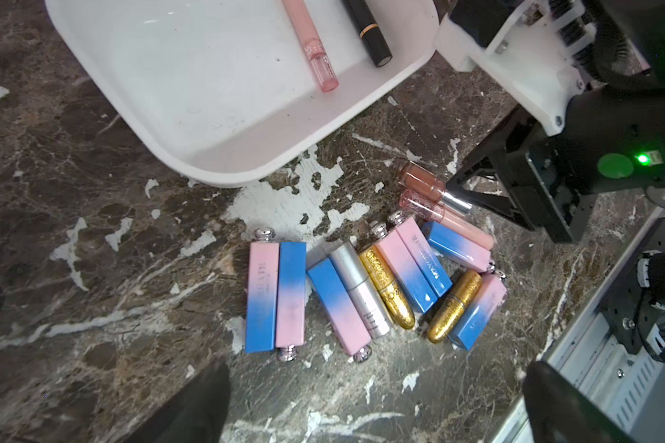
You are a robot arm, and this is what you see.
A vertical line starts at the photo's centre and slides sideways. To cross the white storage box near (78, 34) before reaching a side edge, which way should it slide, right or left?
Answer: Left
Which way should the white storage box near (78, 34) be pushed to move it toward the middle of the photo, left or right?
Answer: Right
